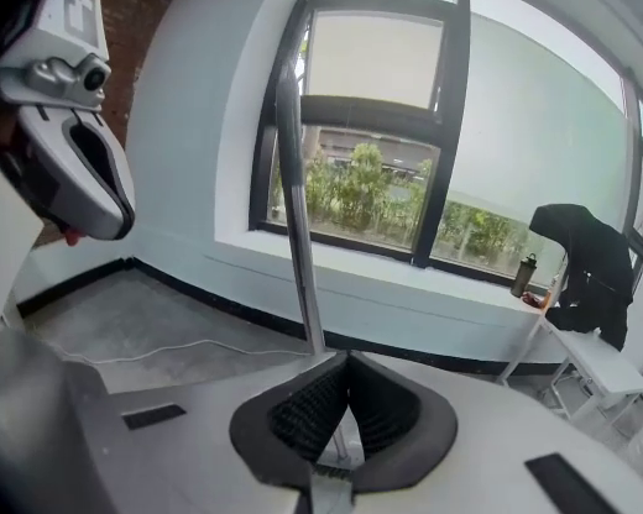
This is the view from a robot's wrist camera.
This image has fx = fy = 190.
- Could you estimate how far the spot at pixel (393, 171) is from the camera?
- 853mm
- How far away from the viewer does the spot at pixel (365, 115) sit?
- 740mm
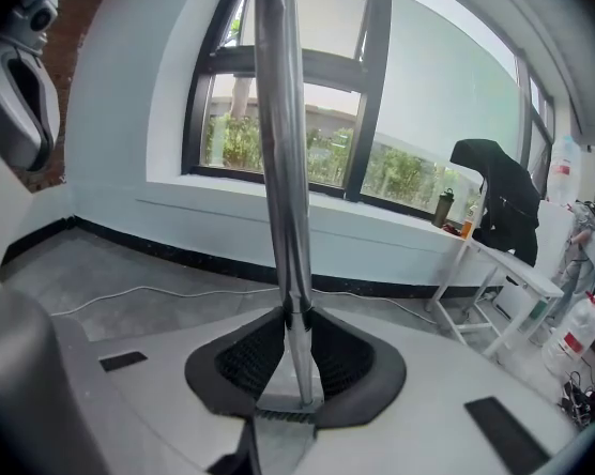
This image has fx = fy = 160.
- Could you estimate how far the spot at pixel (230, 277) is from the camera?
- 689mm
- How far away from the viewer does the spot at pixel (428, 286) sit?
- 716mm
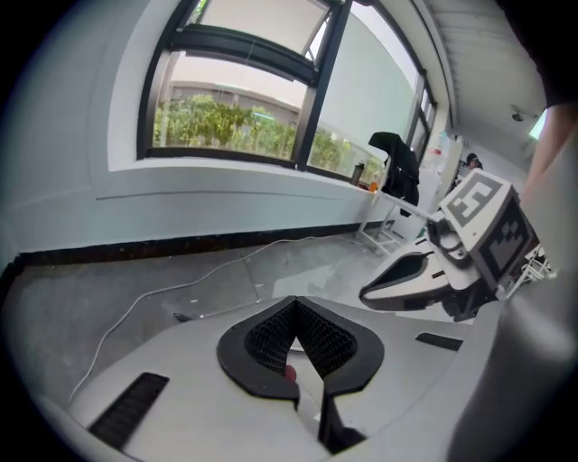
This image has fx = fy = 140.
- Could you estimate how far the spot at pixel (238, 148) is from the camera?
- 716mm
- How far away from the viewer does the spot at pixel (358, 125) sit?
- 984mm
